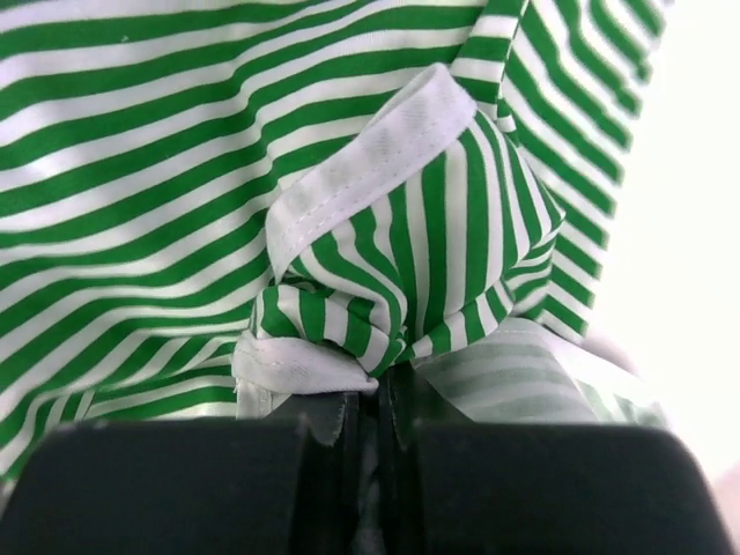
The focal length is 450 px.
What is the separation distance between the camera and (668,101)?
16.2cm

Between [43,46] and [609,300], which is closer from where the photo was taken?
[43,46]

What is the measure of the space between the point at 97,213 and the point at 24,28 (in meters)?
0.048

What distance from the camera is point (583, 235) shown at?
16.5cm

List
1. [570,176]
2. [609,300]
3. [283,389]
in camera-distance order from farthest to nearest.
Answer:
[609,300], [570,176], [283,389]

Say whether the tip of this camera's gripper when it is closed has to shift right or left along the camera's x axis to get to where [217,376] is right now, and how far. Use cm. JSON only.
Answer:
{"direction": "left", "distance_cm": 5.3}

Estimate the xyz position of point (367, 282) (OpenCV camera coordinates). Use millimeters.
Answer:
(-2, 0, 115)

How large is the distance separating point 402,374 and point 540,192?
0.074m

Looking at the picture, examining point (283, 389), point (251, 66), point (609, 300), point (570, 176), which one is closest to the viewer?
point (283, 389)

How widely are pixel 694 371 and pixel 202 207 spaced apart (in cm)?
20.6

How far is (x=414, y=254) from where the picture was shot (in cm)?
12.6

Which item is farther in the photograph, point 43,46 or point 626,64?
point 626,64

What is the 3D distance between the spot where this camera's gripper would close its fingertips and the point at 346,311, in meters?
0.039

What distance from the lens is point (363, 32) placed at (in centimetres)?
13.1

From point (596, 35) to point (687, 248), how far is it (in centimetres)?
9.1

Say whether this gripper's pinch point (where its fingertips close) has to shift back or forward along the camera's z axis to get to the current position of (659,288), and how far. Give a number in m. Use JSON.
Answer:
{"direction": "forward", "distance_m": 0.031}

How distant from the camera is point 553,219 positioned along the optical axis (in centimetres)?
14.3

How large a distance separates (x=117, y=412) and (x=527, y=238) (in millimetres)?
147

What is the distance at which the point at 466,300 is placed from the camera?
0.131m

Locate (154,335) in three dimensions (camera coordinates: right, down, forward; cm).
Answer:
(-7.3, 1.8, 15.0)

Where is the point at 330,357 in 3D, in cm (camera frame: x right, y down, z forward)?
(-1.0, 1.7, 10.3)

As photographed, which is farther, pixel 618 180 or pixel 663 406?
pixel 663 406

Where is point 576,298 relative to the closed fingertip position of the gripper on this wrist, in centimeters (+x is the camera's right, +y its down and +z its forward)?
(7.8, -1.3, 2.2)

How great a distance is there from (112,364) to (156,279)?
1.35 inches

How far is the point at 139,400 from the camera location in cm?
15.5

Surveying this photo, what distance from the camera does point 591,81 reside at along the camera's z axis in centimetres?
14.9

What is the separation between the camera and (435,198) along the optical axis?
0.398 ft
